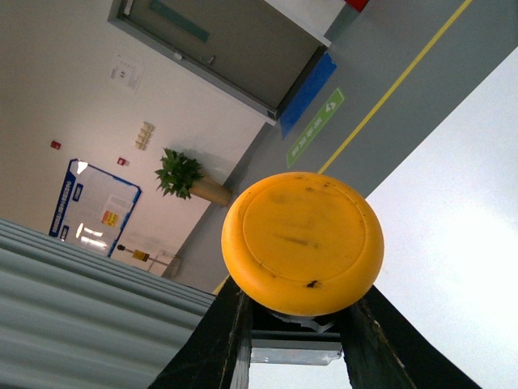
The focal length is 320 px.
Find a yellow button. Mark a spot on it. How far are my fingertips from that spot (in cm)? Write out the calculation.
Where the fingertips would meet: pixel (285, 270), depth ≈ 10.0 cm
Yellow button: pixel (303, 238), depth ≈ 7.3 cm
Forward = object depth - fingertip depth = 7.3 - 10.0 = -2.7 cm
Right of the fingertips ≈ 0.2 cm
Down from the fingertips ≈ -1.3 cm
Total distance = √(forward² + right² + down²) = √((-2.7)² + 0.2² + (-1.3)²) = 3.0 cm
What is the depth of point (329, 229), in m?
0.074
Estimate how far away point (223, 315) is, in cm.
7.2
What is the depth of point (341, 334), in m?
0.080
